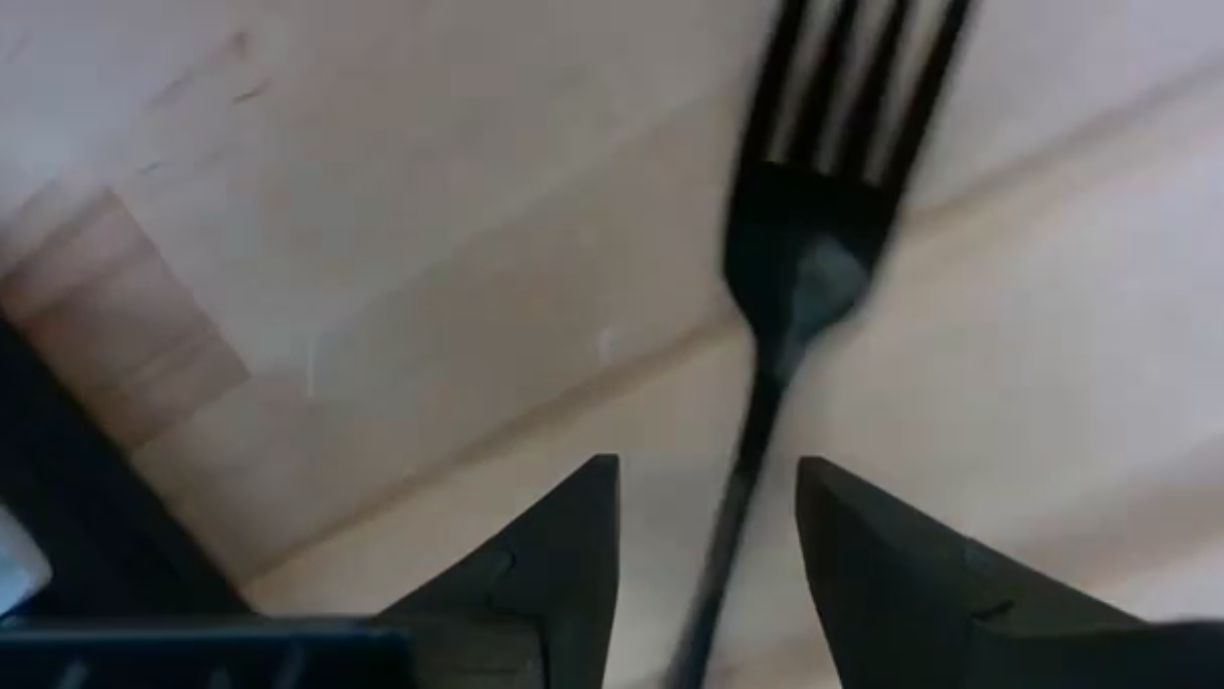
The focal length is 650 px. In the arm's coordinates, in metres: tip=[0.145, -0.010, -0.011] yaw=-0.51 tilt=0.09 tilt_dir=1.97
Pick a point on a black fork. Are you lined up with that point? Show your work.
Black fork: pixel (776, 321)
Spot straight below the gripper: (709, 462)
Offset right in the image: about 0.010 m
Offset up in the image: about 0.027 m
Image right, in the arm's axes = (cos(yaw), sin(yaw)) = (cos(-0.51), sin(-0.51)) = (0.873, -0.488)
Image up, in the arm's axes = (-sin(yaw), cos(yaw)) = (0.488, 0.873)
Move = offset right * image right + offset up * image up = 0.010 * (0.873, -0.488) + 0.027 * (0.488, 0.873) = (0.022, 0.019) m
New position = tip + move = (0.145, -0.010) + (0.022, 0.019) = (0.167, 0.009) m
Distance to move = sqrt(0.022^2 + 0.019^2) = 0.029 m
Lined up (within 0.02 m)? 0.029 >= 0.02, so no
